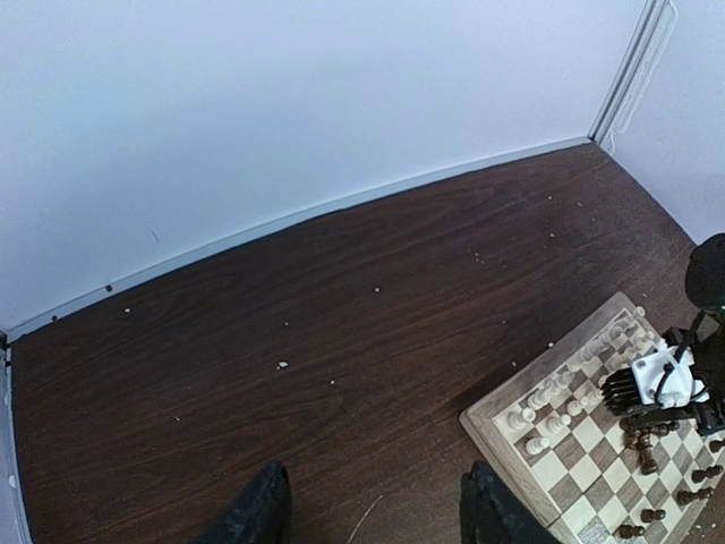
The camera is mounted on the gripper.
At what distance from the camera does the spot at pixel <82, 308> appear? Maybe 395 mm.
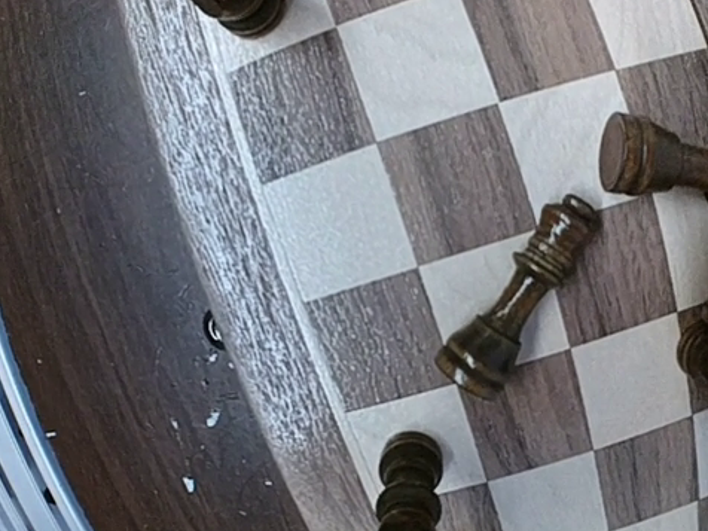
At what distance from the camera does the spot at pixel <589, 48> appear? Maybe 102 mm.
